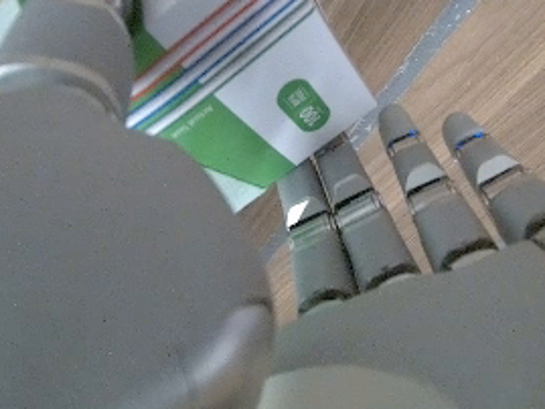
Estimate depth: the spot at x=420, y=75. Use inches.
12.8 in, roughly.
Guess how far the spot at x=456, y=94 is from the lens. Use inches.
Its depth is about 13.4 in.
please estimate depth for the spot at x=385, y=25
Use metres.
0.292 m, roughly.
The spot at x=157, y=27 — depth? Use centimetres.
10.7 cm or so.
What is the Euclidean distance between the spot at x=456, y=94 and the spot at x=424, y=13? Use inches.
Close to 3.2 in.
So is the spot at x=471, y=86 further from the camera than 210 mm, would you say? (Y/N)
Y
